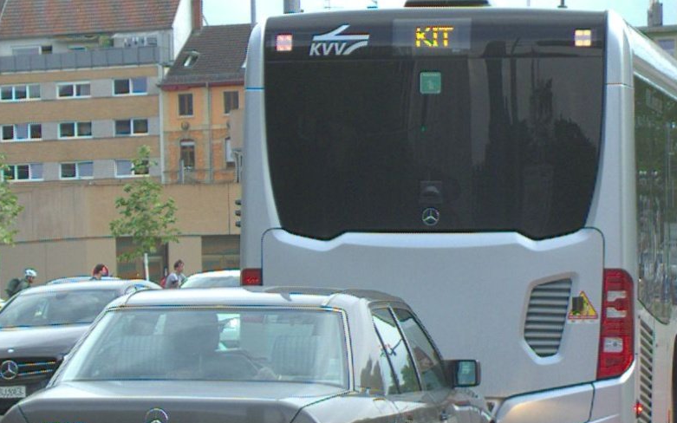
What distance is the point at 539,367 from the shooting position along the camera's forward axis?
60.5 ft

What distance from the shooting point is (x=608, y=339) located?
18349 mm

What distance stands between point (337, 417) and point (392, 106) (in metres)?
6.64

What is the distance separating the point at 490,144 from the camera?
18553 mm

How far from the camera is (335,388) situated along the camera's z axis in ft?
41.7

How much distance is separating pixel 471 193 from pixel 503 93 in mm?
650

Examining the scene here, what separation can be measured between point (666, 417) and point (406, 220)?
204cm

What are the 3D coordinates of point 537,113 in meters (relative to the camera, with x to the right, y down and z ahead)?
(1.23, -0.60, 18.37)

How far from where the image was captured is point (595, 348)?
1838 cm

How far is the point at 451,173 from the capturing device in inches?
733

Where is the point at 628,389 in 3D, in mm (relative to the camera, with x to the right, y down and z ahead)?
(1787, 1090, 18347)

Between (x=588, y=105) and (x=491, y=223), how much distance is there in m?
0.94

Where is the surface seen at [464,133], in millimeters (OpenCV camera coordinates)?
(779, -485, 18542)

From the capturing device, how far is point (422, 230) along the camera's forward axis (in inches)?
735

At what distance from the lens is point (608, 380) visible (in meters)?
18.4

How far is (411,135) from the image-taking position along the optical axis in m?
18.7

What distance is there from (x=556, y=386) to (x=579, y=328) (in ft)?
1.26

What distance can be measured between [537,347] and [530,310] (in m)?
0.23
